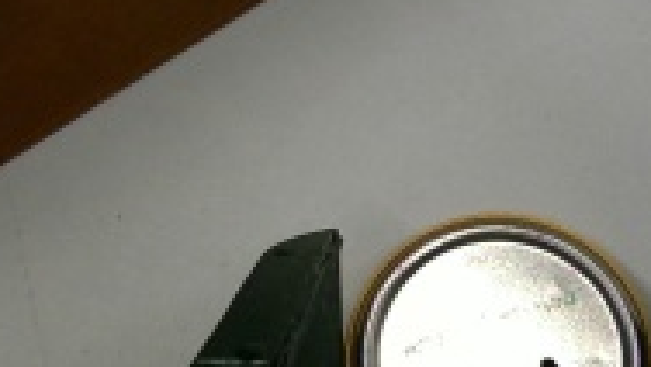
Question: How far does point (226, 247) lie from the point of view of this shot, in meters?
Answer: 0.121 m

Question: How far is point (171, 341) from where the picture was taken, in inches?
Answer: 4.5 in

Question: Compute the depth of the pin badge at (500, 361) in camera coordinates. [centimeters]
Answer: 8.9 cm

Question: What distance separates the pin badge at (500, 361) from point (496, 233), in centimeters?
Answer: 1.7 cm

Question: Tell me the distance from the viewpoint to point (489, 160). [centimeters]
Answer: 12.2 cm

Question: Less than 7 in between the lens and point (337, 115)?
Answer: yes

